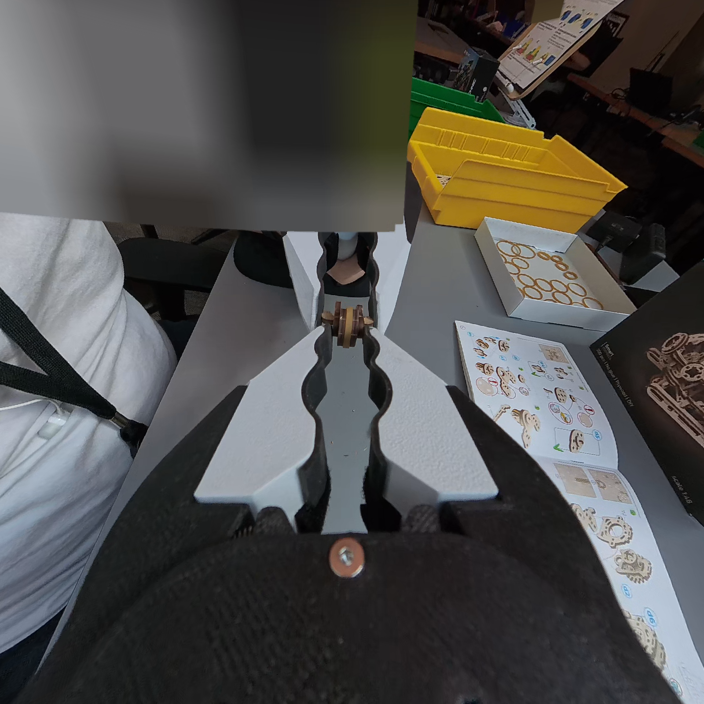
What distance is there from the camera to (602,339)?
35.7 centimetres

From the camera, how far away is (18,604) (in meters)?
0.226

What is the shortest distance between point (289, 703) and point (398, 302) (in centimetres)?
34.3

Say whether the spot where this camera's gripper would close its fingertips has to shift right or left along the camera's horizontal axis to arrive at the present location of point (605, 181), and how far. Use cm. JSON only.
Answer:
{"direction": "right", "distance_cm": 41.7}

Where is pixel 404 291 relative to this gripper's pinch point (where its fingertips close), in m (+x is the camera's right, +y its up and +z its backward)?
(0.067, 0.063, -0.218)

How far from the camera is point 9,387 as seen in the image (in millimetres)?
189

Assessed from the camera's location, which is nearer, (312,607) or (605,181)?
(312,607)

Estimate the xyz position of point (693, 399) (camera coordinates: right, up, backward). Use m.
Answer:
(0.307, -0.043, -0.266)

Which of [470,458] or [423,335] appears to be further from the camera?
[423,335]

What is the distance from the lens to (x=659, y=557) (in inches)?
9.08

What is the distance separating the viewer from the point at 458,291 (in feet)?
1.290

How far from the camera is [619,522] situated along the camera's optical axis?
0.786 feet

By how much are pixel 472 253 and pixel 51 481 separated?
20.83 inches

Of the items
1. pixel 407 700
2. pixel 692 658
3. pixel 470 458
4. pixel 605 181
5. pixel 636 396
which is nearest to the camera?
pixel 407 700

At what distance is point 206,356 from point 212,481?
0.738ft

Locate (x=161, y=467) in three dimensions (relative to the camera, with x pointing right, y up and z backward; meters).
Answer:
(-0.045, -0.027, -0.069)

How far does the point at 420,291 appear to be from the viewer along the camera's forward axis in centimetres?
37.7

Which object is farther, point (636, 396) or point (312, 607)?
point (636, 396)

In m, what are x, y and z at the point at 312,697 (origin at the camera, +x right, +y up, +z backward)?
(-0.005, -0.043, -0.037)

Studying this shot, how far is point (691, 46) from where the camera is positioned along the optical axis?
475.8 centimetres

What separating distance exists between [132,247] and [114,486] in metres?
0.391

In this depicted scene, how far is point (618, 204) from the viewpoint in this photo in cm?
222.4

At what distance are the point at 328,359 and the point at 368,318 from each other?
0.035 m

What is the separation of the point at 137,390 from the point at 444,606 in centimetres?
31.0

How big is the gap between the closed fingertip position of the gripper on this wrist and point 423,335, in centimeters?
19.7

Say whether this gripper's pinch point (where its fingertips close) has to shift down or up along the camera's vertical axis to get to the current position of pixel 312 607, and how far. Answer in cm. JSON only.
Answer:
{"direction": "down", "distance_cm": 5.2}

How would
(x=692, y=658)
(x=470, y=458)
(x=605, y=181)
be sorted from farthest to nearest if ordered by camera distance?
(x=605, y=181) → (x=692, y=658) → (x=470, y=458)
